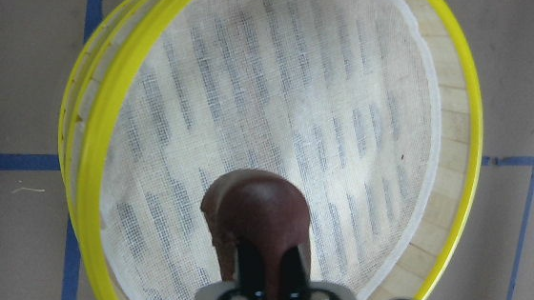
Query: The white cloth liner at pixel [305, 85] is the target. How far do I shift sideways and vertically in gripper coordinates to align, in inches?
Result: Shift 1.2 in to the right and 2.3 in up.
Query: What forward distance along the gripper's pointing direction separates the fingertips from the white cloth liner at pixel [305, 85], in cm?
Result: Around 9.7 cm forward.
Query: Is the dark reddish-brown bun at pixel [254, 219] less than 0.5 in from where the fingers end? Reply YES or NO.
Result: NO
